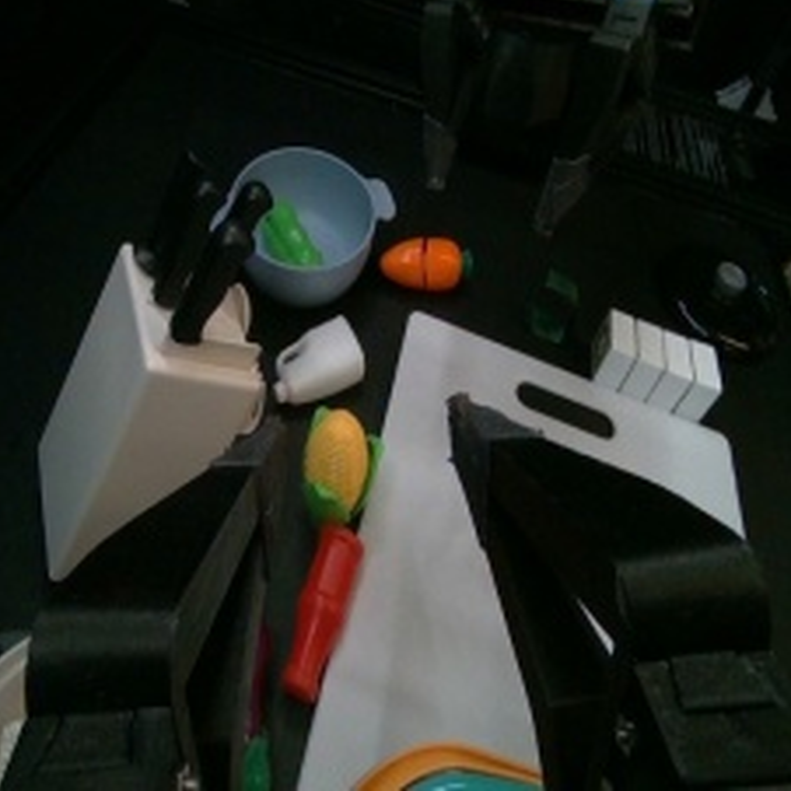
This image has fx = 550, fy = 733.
Measuring how far the knife block located at 148,390 is from the pea, with the tape's end hooked on the pea, which way does the tape run across the photo: left or right? left
Is `depth(the knife block located at 148,390) - depth(the carrot)` negative or positive? negative
Suppose someone pokes the knife block located at 148,390 so it slides left in the picture; does it go away from the centre or toward the centre of the frame? away from the centre
If a grayscale depth render shows close things white and distant things black, which would be whiter, the carrot or the knife block located at 148,390? the knife block
Sweeping the pea away from the carrot means moving it which way in the image, left or right? left
